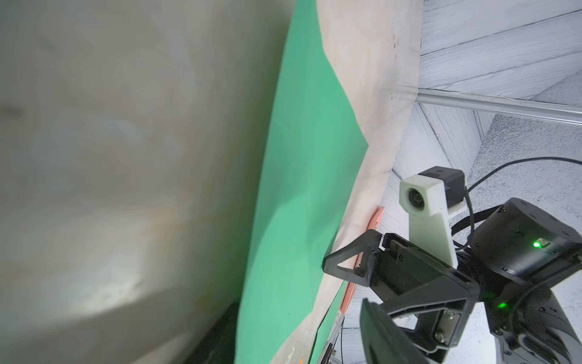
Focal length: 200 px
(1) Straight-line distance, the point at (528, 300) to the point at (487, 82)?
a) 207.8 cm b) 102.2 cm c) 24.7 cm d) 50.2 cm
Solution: d) 50.2 cm
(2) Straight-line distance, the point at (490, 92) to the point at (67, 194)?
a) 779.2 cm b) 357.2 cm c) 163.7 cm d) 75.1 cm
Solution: d) 75.1 cm
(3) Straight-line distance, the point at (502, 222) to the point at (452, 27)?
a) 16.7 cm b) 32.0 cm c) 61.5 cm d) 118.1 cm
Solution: b) 32.0 cm
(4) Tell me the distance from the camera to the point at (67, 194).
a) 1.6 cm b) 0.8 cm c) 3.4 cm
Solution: c) 3.4 cm
